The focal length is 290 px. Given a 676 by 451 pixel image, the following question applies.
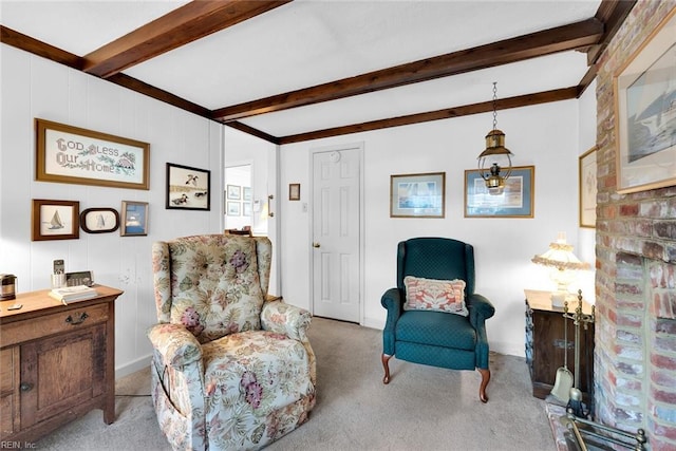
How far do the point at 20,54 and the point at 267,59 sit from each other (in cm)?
146

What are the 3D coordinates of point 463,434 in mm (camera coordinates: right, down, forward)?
(717, 1198, 1661)

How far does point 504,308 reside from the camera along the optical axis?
2.72m

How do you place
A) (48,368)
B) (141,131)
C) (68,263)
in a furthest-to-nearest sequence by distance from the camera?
(141,131) → (68,263) → (48,368)

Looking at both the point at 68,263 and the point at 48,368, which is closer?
the point at 48,368

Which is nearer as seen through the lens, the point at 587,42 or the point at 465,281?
the point at 587,42

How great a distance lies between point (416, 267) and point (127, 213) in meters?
2.44

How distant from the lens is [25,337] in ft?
4.64

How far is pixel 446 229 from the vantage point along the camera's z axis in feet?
9.60

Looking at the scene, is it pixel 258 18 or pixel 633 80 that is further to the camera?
pixel 258 18

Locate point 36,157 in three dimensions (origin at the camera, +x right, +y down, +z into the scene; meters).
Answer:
(-1.89, -0.42, 1.82)

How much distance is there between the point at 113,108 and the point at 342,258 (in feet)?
8.32

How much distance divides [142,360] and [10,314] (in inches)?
49.0

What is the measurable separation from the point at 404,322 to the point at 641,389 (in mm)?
1216

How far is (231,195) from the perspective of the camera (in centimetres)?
595

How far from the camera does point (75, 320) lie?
1587mm

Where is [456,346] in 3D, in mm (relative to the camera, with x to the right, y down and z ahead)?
(808, 826, 1971)

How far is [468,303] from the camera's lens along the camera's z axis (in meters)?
2.26

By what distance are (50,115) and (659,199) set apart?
3.24m

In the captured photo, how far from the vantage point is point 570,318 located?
69.7 inches

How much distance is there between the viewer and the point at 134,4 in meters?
1.51

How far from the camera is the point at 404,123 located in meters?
3.08

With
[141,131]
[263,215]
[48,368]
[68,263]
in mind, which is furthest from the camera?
[263,215]
